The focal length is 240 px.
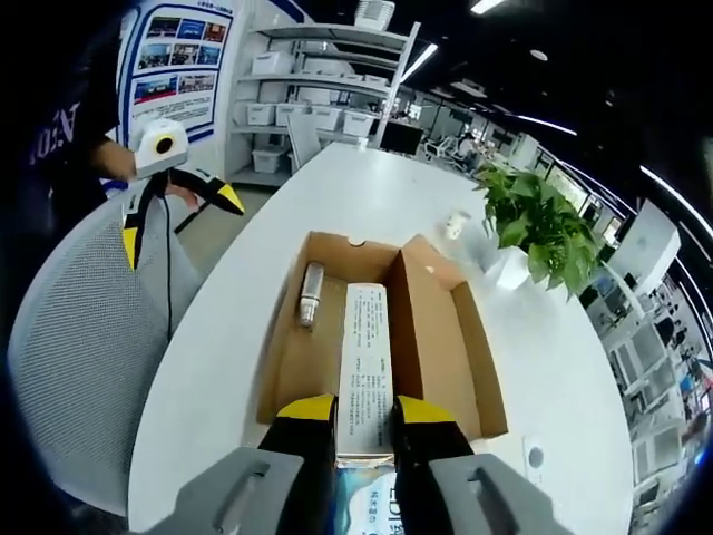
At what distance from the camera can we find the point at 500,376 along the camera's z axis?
356 millimetres

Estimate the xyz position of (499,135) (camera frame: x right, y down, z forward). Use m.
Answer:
(3.496, -4.032, 4.486)

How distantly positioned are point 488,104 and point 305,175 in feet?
21.059

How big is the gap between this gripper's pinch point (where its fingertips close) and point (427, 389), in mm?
115

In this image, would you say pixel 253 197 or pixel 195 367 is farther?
pixel 253 197

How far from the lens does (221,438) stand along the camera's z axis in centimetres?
19.4

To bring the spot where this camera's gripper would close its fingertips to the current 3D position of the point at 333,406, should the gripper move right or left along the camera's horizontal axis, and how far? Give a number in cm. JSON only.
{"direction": "left", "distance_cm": 2.7}

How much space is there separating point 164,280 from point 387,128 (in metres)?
2.609

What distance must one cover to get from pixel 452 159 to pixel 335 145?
4525 millimetres

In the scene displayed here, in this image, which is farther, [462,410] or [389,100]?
[389,100]

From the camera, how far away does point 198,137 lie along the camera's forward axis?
48.38 inches

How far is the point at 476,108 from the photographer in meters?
4.283

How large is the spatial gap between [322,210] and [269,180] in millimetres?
1941

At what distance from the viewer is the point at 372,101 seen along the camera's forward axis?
3.753m

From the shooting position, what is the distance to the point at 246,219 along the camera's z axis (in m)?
1.771

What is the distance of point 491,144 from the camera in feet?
15.227

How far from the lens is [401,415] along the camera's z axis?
0.091 m

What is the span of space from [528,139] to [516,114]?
0.745 meters

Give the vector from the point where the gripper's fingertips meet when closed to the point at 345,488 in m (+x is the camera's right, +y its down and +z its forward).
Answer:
(-0.030, 0.127, 0.028)

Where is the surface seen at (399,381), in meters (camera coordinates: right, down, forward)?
(0.039, 0.112, 0.266)

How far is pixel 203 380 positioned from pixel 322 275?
24.5cm

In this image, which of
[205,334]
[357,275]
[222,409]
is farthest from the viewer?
[357,275]

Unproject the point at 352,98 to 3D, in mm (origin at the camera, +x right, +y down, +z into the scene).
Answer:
(-289, -3865, 3629)

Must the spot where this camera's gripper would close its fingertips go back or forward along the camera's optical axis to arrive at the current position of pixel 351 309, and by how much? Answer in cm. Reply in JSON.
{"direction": "forward", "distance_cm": 1.9}

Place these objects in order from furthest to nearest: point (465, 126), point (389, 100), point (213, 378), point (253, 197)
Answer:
1. point (465, 126)
2. point (253, 197)
3. point (389, 100)
4. point (213, 378)

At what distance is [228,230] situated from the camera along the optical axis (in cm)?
161.6

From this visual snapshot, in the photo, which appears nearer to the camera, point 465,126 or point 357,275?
point 357,275
